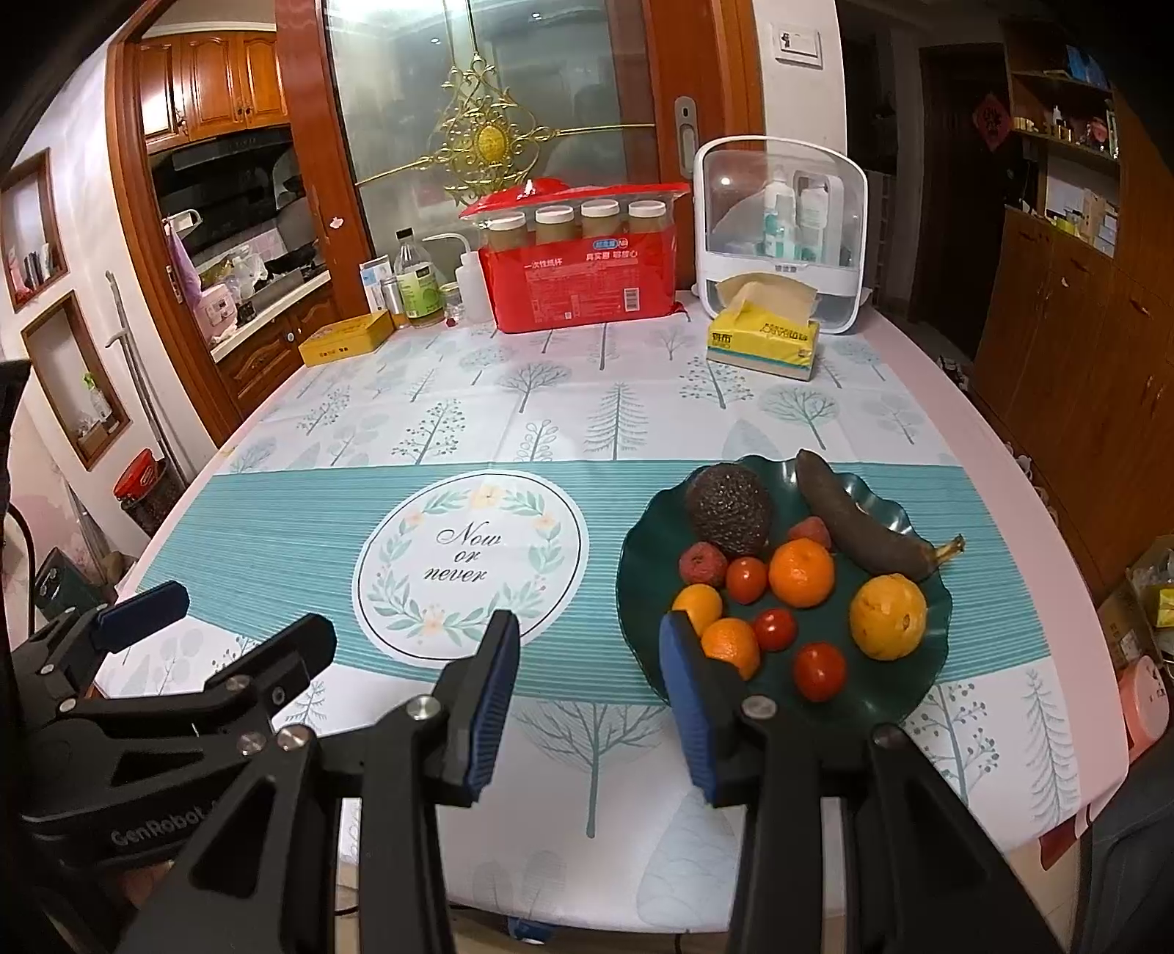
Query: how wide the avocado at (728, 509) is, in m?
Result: 0.060 m
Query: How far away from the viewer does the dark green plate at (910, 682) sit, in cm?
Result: 20.7 cm
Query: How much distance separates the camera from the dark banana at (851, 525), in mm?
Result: 286 mm
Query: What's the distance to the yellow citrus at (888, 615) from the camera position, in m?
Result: 0.214 m
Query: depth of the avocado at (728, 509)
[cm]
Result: 28.5 cm
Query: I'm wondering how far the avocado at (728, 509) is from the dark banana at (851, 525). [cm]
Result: 10.0 cm
